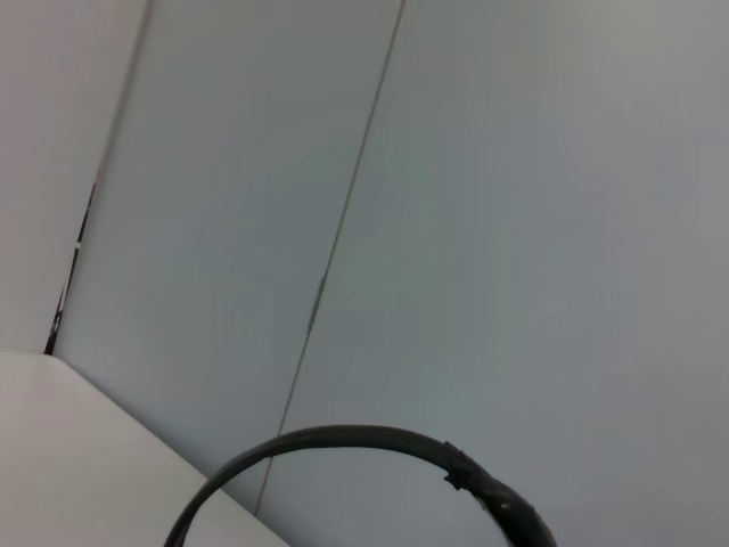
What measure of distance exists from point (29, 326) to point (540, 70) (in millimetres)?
636

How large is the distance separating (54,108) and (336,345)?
1.461 feet

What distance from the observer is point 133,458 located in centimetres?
59.8

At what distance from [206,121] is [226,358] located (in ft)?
0.789

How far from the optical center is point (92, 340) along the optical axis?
2.532 ft

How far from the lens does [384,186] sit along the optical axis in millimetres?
527

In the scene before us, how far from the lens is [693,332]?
380 millimetres

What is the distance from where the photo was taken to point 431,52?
51.6 centimetres

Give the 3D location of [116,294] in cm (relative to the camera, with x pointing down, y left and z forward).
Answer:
(2.1, 27.7, 75.3)

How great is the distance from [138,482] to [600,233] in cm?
40.1

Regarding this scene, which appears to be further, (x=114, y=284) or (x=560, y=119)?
(x=114, y=284)

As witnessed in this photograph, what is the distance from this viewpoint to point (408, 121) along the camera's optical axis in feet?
1.708

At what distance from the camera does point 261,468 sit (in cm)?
57.2

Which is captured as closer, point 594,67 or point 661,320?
point 661,320

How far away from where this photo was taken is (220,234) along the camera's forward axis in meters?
0.651

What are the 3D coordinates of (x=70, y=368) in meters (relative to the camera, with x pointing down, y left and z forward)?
(0.106, 0.342, 0.788)

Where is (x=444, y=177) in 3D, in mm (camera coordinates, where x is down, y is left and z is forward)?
(-70, -52, 492)

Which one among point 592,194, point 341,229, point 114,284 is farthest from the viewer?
point 114,284

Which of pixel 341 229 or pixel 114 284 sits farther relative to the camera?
pixel 114 284

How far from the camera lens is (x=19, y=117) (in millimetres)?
726

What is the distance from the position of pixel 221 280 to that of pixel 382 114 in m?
0.222

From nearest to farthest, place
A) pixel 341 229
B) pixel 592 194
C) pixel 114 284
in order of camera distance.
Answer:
pixel 592 194 < pixel 341 229 < pixel 114 284

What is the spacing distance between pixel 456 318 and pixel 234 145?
0.998ft
